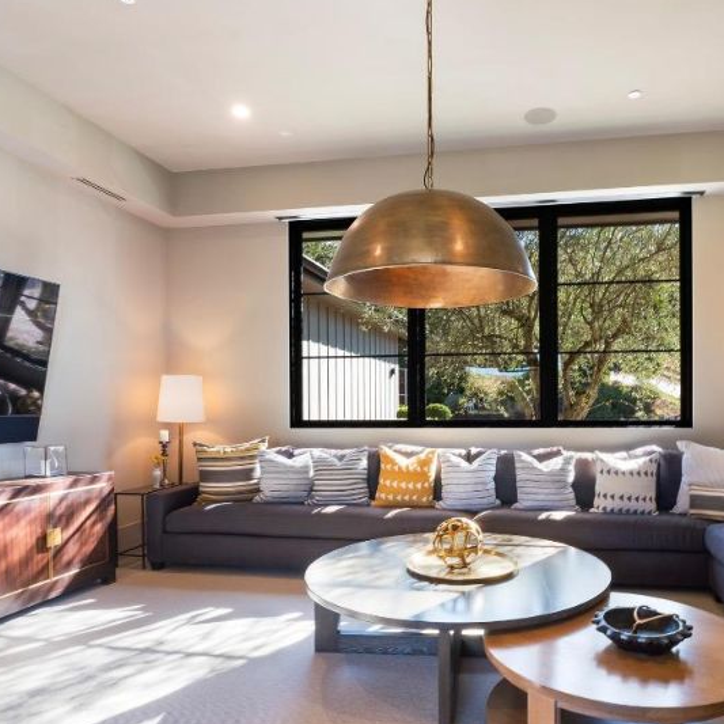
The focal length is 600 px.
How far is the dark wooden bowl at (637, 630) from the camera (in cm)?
199.4
